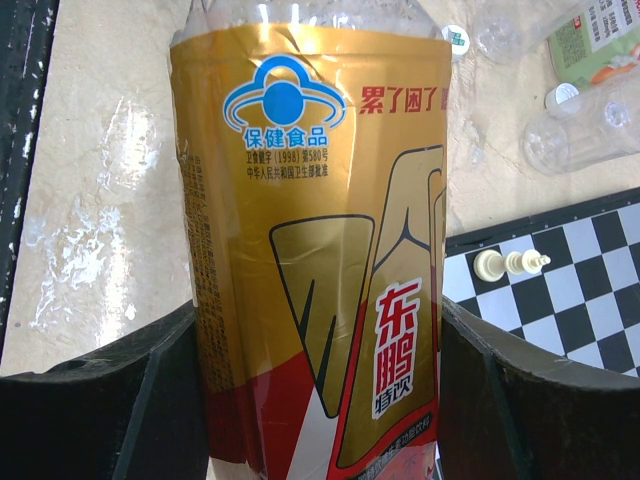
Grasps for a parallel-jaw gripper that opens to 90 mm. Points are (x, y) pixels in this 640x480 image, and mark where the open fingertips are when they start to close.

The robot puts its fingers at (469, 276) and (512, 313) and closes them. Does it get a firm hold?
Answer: No

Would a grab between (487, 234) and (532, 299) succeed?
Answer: Yes

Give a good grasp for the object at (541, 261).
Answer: [[508, 238], [516, 288]]

